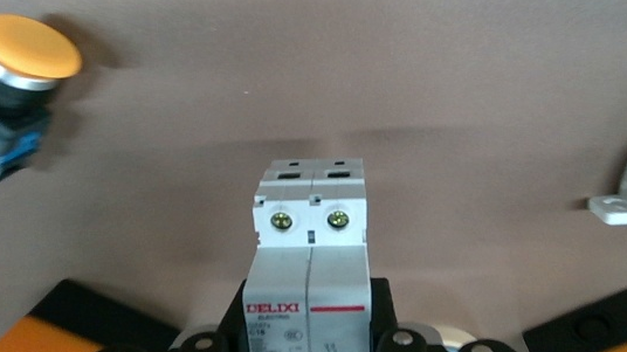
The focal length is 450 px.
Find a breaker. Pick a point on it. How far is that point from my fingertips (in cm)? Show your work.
Where the fingertips would meet: pixel (314, 302), depth ~ 16.4 cm
Breaker: pixel (307, 296), depth ~ 12.7 cm
Forward = object depth - fingertip depth = 12.7 - 16.4 = -3.7 cm
Right of the fingertips ~ 0.0 cm
Down from the fingertips ~ -1.5 cm
Total distance = sqrt(forward**2 + right**2 + down**2) = sqrt((-3.7)**2 + 0.0**2 + (-1.5)**2) = 4.0 cm
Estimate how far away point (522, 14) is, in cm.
20.8
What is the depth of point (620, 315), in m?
0.239
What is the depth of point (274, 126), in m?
0.230
